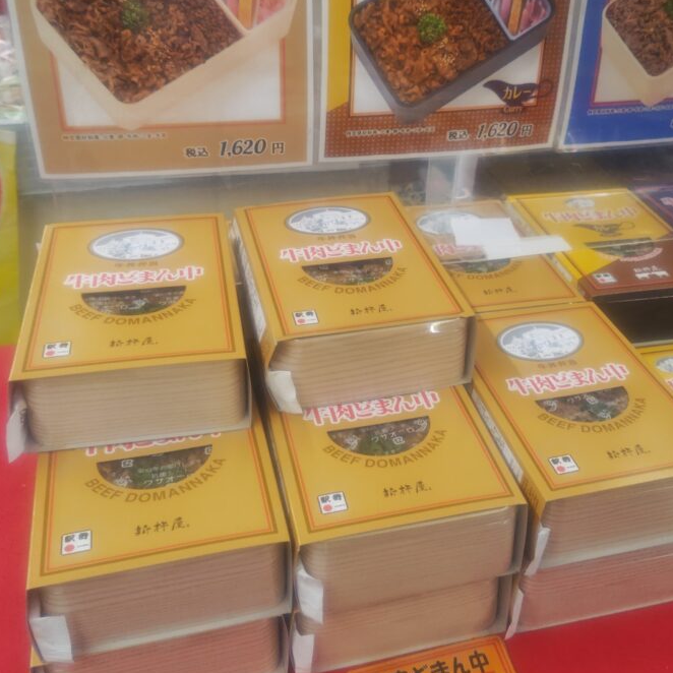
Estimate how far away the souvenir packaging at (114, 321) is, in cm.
59.9
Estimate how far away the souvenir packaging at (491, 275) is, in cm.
77.4
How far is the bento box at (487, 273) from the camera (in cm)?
77.4
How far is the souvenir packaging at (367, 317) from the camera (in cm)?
64.5
